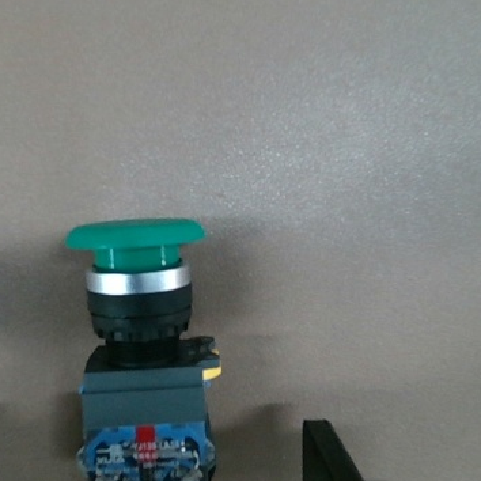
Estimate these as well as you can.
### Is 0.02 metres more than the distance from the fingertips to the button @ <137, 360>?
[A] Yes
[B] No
[B]

